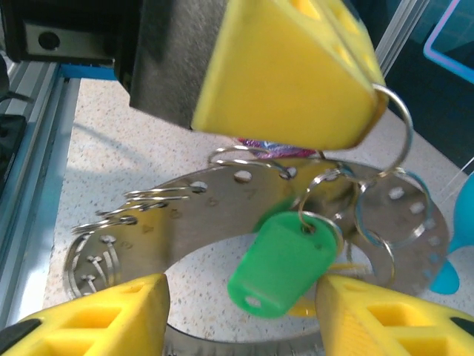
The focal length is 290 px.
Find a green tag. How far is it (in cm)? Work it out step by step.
Location: (286, 257)
Edges: (252, 246), (313, 283)
Size in the image = √((313 - 252)² + (283 - 246)²) = 71 px
Actual size ≈ 2.2 cm
Depth = focal length · actual size / size in the image = 290 · 2.2 / 71 = 9.0 cm
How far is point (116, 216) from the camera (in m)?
0.09
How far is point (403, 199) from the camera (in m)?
0.09
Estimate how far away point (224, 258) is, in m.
0.30
